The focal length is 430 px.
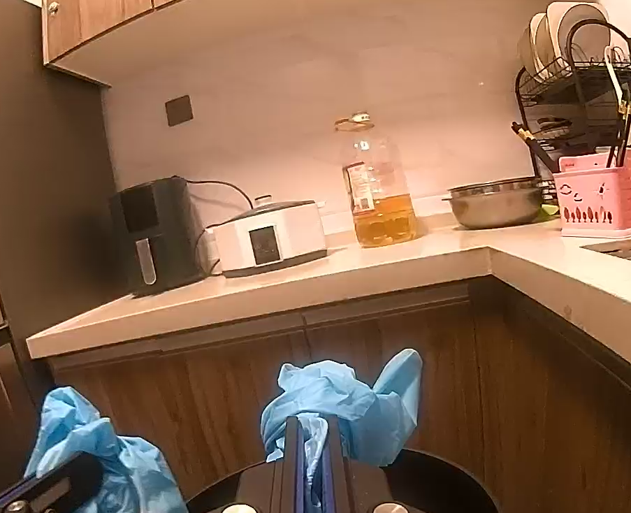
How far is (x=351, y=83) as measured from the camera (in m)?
1.228

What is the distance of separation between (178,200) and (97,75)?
0.548m

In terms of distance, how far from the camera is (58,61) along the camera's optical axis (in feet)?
3.220

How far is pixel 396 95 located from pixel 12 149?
105.7cm

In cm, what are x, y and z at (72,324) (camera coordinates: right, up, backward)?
(-54.8, -13.5, -85.5)

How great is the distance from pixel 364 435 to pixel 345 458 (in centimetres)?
3.2

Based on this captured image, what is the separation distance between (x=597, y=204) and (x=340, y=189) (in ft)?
2.570

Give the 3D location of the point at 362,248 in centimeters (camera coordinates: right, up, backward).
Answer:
(11.5, 2.1, -106.9)

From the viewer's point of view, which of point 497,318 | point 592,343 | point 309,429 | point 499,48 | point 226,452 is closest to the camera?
point 309,429

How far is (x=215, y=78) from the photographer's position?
4.178 ft

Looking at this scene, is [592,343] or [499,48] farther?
[499,48]

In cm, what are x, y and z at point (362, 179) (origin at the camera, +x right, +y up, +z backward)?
(11.2, 18.8, -103.1)

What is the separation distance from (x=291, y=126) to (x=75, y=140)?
2.150 ft

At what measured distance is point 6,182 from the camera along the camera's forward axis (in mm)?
828

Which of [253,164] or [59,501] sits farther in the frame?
[253,164]

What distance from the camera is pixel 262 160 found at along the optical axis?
1.276m

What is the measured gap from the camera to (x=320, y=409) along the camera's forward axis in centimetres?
11.8

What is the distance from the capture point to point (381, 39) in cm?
120.0

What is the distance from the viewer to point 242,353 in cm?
76.4

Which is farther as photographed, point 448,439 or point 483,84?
point 483,84

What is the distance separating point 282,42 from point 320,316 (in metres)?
0.927

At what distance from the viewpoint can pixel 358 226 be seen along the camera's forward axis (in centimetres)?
107.1

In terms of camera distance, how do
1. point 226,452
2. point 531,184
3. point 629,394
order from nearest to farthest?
point 629,394, point 226,452, point 531,184
